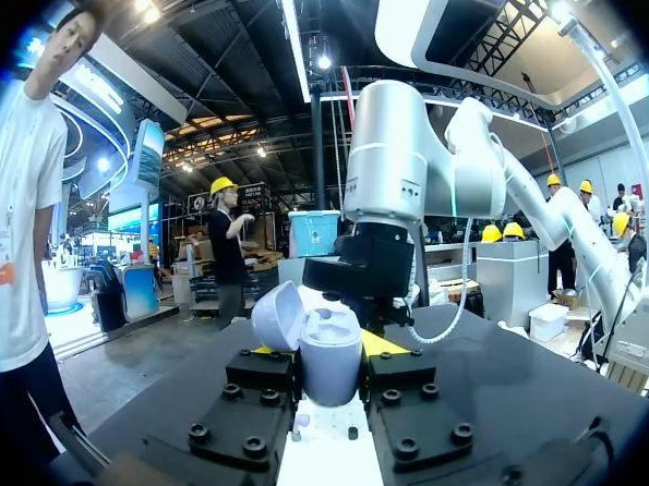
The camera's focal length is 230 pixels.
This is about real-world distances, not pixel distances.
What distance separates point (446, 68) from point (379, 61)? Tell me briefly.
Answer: approx 1.09 m
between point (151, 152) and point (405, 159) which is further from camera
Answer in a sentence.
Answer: Point (151, 152) sits farther back.
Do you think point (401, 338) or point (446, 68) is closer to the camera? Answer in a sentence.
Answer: Point (401, 338) is closest.
